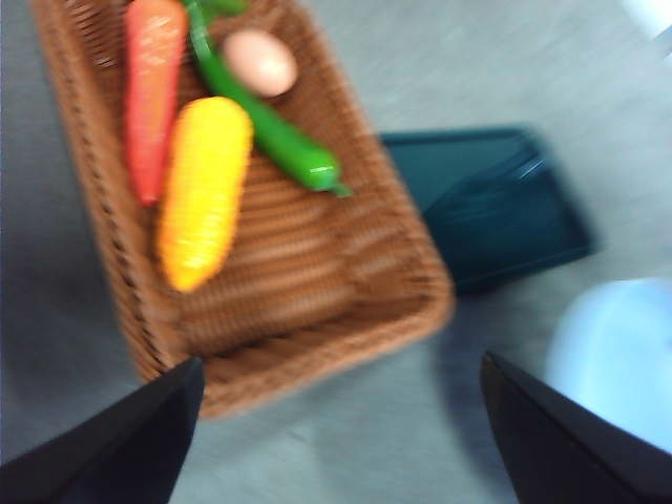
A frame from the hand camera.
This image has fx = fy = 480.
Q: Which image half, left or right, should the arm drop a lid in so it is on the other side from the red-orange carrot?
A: Right.
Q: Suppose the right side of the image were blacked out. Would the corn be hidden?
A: No.
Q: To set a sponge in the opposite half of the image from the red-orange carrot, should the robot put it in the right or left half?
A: Right.
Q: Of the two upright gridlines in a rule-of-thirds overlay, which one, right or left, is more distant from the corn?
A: Right.
